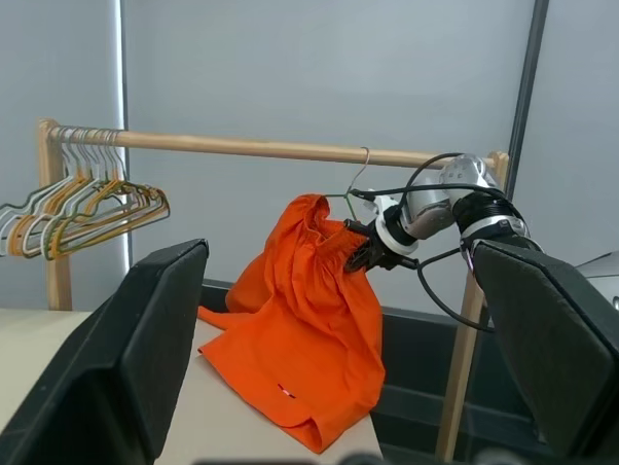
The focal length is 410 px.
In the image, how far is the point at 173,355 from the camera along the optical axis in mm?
77

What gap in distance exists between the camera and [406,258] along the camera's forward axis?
0.554 meters

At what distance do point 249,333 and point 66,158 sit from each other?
48.9cm

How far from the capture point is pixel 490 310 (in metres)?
0.098

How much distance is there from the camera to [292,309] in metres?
0.649

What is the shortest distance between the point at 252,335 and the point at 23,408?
23.72 inches

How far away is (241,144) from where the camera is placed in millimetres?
727

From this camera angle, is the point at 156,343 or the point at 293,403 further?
the point at 293,403

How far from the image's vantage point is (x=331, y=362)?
1.945 feet

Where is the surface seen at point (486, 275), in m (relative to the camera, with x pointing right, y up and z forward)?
(0.044, -0.011, 0.100)

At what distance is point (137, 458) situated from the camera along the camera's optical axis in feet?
0.229

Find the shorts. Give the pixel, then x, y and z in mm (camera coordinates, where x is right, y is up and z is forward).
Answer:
(313, 323), at (6, -140, 623)

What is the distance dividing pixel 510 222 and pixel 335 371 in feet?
1.048

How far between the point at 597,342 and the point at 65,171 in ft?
2.856

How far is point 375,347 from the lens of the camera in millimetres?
573

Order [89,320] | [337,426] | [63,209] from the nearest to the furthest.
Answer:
[89,320] → [337,426] → [63,209]

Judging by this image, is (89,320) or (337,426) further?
(337,426)

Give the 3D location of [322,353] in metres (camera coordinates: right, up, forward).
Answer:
(0.020, -0.182, 0.608)
